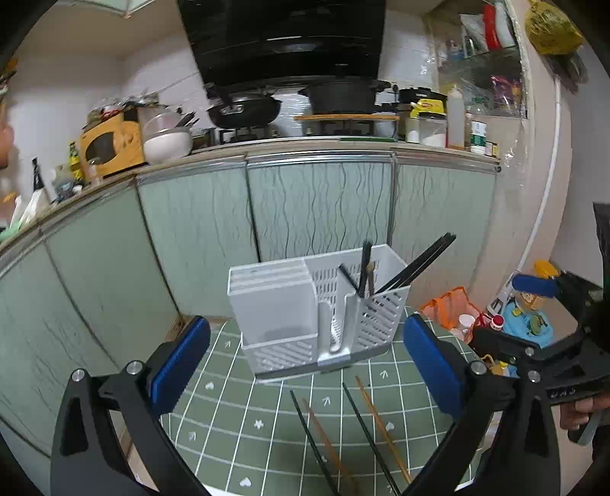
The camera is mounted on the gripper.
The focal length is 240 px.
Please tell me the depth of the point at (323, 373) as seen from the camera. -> 35.9 centimetres
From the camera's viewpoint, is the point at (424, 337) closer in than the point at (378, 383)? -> yes
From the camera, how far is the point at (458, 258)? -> 78.0 centimetres
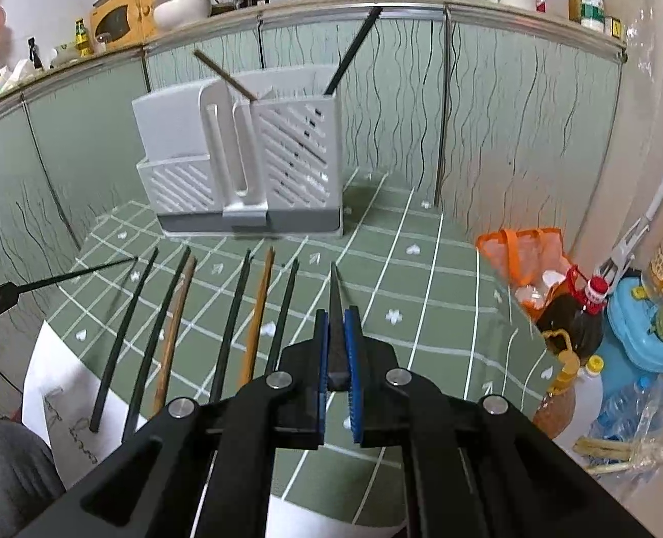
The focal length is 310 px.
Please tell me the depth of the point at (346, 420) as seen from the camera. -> 20.5 centimetres
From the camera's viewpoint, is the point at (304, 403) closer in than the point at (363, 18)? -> yes
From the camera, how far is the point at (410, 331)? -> 25.8 centimetres
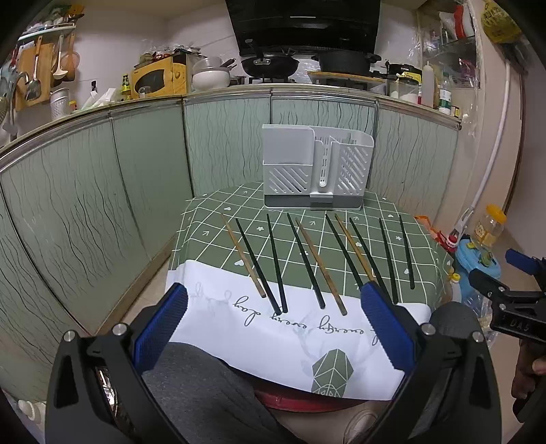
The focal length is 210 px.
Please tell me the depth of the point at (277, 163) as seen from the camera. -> 44.1 centimetres
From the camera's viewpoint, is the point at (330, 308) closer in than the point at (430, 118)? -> yes
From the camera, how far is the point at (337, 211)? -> 48.1 centimetres
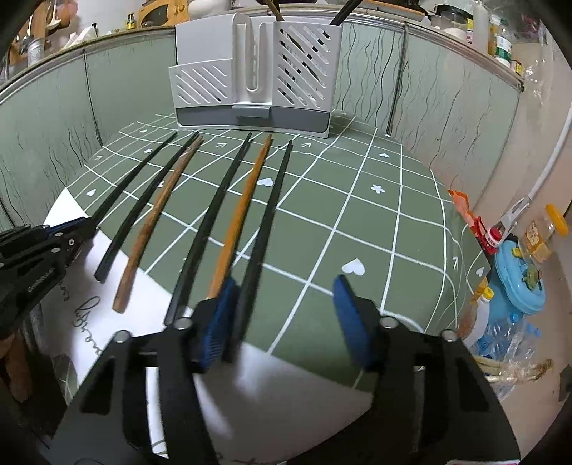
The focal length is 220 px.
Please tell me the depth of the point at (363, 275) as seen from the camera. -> 13.3 centimetres
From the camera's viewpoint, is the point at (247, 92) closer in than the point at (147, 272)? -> no
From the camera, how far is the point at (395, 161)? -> 25.5 centimetres
